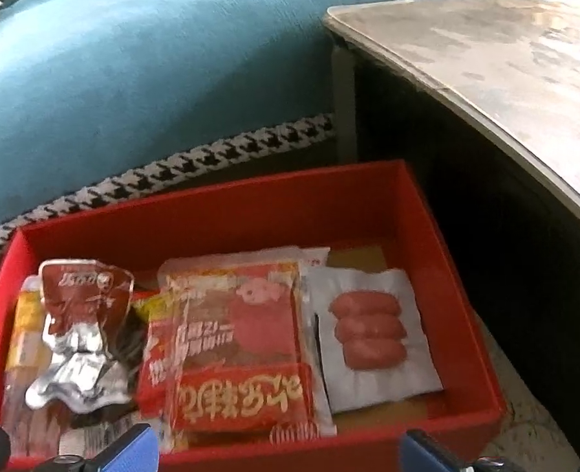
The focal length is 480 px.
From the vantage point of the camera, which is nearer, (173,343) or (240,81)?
(173,343)

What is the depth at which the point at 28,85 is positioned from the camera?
0.973 feet

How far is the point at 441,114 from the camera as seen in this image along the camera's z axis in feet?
0.890

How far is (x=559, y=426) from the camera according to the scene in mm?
253

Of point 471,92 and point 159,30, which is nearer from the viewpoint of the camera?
point 471,92

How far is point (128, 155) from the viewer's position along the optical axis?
1.077ft

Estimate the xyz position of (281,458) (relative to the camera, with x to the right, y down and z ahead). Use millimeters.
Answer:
(-4, 102, 206)

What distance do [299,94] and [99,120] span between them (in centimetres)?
14.8

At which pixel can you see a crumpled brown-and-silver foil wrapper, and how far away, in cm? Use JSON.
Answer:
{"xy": [83, 340], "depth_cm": 26.1}

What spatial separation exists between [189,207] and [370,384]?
166 millimetres

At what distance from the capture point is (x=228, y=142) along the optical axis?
0.358m

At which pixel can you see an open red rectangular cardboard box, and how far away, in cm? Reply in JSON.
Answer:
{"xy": [450, 301], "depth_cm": 25.3}

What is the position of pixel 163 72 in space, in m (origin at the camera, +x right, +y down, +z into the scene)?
(-0.086, -0.117, 0.316)

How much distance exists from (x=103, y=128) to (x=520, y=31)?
12.20 inches

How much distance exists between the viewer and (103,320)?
0.281 metres

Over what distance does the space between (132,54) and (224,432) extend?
256 millimetres

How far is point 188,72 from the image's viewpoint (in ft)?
1.052

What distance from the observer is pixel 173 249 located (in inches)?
13.70

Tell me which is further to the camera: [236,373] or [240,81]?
[240,81]
